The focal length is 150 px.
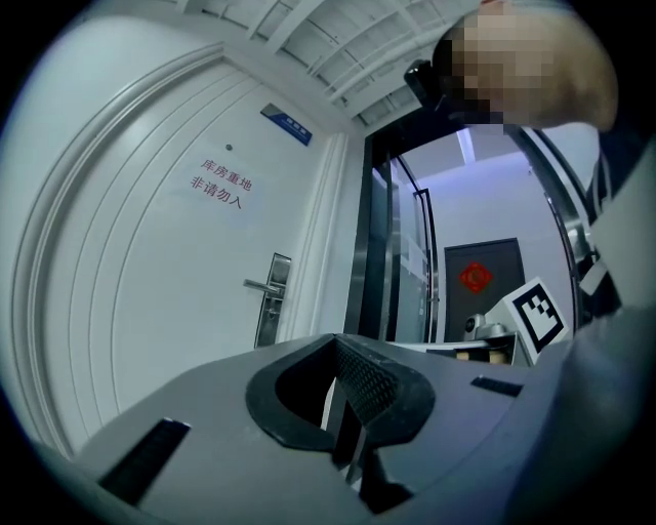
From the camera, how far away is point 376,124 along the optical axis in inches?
47.20

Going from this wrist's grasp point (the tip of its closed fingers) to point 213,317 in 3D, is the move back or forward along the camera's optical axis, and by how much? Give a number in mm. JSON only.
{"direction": "forward", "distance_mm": 257}

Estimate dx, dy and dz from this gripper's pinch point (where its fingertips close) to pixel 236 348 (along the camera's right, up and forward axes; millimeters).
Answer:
(-291, -211, 283)

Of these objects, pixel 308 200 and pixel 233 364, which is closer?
pixel 233 364

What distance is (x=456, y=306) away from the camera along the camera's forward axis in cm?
276.0

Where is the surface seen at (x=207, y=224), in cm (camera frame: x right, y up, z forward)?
(-35.8, 11.0, 38.1)

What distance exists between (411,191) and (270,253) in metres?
1.42

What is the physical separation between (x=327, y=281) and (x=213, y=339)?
0.46 m

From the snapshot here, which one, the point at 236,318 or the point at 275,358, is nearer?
the point at 275,358

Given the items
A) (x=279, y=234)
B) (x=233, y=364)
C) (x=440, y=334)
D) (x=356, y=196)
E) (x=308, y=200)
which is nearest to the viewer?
(x=233, y=364)

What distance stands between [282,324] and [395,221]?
0.71 meters

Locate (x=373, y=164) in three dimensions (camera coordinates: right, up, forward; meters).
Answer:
(0.336, 0.737, 1.042)

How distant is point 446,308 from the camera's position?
2888 mm

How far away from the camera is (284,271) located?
0.54 metres

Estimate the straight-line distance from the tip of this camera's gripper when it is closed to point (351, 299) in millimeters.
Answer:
618

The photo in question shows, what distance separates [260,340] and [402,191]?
4.149 ft

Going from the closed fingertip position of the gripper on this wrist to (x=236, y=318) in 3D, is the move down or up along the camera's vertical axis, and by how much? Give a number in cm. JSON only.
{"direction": "down", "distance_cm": 12.0}

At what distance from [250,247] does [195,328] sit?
0.965 ft

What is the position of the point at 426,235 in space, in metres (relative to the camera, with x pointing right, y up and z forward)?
(0.971, 0.259, 1.383)

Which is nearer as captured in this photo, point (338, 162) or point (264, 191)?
point (264, 191)

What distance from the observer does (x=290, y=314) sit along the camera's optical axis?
51.3 cm

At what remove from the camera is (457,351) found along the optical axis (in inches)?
3.75

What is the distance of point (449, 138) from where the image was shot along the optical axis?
8.430ft

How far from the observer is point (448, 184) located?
11.000 ft

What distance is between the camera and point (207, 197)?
0.38 metres

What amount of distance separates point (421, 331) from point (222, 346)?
127.0cm

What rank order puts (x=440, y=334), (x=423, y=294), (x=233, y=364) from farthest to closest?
(x=440, y=334)
(x=423, y=294)
(x=233, y=364)
